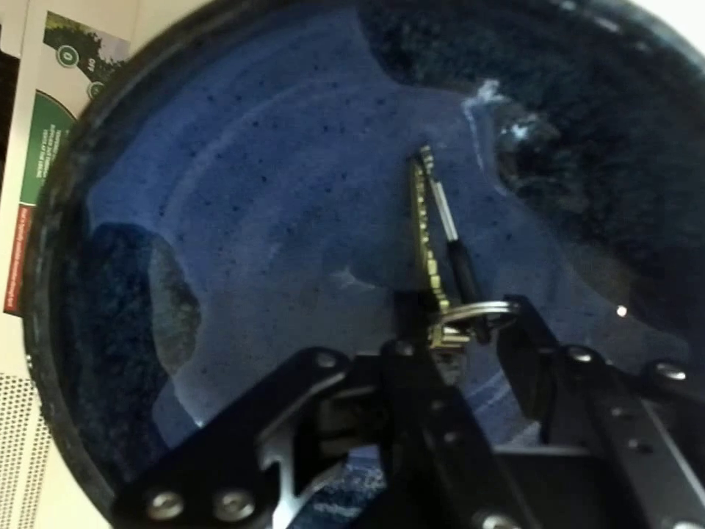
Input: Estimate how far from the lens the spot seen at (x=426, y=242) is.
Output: Around 6.4in
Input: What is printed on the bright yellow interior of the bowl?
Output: The interior of the bowl is not yellow but blue with darker patches, and no printing is visible on it.
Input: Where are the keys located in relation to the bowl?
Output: Inside the bowl
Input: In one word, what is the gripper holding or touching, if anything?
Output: Keys
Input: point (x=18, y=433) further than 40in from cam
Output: No
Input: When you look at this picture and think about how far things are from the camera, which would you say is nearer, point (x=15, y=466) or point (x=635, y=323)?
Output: Point (x=635, y=323)
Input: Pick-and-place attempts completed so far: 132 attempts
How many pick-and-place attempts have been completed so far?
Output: 132 attempts
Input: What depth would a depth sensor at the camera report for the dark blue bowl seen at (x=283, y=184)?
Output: Around 6.3in
